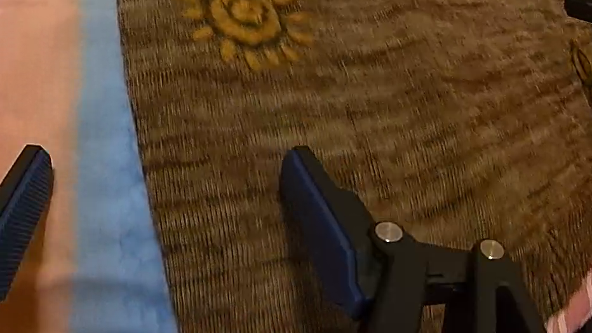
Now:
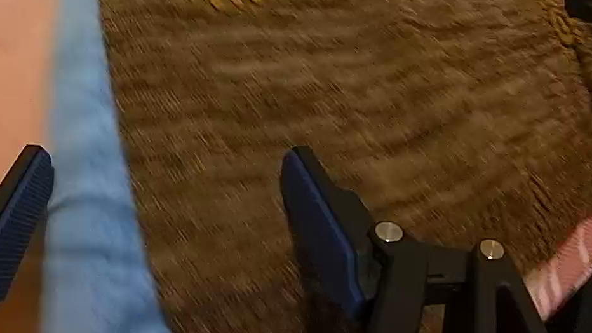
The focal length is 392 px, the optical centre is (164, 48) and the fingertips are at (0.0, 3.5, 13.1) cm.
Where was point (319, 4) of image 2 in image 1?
[357, 61]
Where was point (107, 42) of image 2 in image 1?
[134, 111]
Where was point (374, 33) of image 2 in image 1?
[412, 93]
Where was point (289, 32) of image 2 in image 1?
[327, 95]
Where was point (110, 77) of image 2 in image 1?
[139, 151]
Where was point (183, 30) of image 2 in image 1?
[218, 96]
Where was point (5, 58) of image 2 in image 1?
[21, 126]
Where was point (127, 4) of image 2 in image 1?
[156, 65]
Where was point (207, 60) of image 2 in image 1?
[244, 132]
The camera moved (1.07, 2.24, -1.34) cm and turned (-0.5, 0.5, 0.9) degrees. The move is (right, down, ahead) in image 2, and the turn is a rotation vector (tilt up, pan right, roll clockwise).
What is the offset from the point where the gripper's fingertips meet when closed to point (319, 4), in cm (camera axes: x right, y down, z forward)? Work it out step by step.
Same point in image 1: (357, 61)
Lens distortion: significant, but it mostly cancels in the depth
Corrected for the turn = (357, 61) rotated by (0.5, -0.5, -0.9) degrees = (353, 55)
Disparity in y = 55 - 4 = 51 px
Pixels from centre = 55 - 48 = 7 px
Depth = (focal length * move down - pixels from centre * move ahead) / disparity = (392 * 2.24 - 7 * (-1.34)) / 51 = (878.08 - (-9.38)) / 51 = 887.46 / 51 = 17.4 cm
Right of the camera ≈ 7.3 cm
Down from the camera ≈ -2.1 cm
From the fingertips = (right, down, depth) - fingertips = (7.3, -2.1, 17.4) - (0.0, 3.5, 13.1) = (7.3, -5.6, 4.3) cm
Between the fingers? no
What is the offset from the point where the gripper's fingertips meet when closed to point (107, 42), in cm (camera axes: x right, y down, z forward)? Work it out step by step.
Same point in image 1: (134, 111)
Lens distortion: small
Corrected for the turn = (134, 111) rotated by (0.5, -0.5, -0.9) degrees = (132, 108)
Disparity in y = 108 - 42 = 66 px
Pixels from centre = 108 - 48 = 60 px
Depth = (focal length * move down - pixels from centre * move ahead) / disparity = (392 * 2.24 - 60 * (-1.34)) / 66 = (878.08 - (-80.4)) / 66 = 958.48 / 66 = 14.5 cm
Right of the camera = (x - centre x) * depth / focal length = (107 - 164) * 14.5 / 392 = -2.1 cm
Down from the camera = (y - centre y) * depth / focal length = (42 - 48) * 14.5 / 392 = -0.2 cm
From the fingertips = (right, down, depth) - fingertips = (-2.1, -0.2, 14.5) - (0.0, 3.5, 13.1) = (-2.1, -3.7, 1.4) cm
Between the fingers? no
